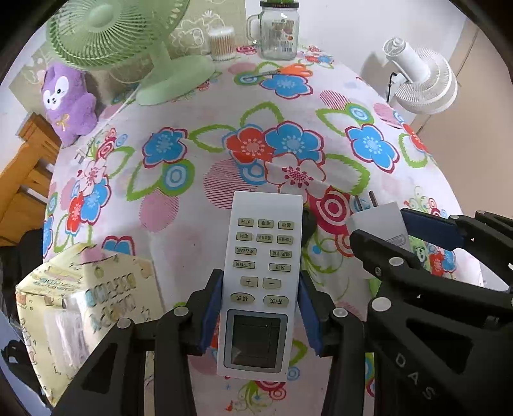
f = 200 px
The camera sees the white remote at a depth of 4 inches.
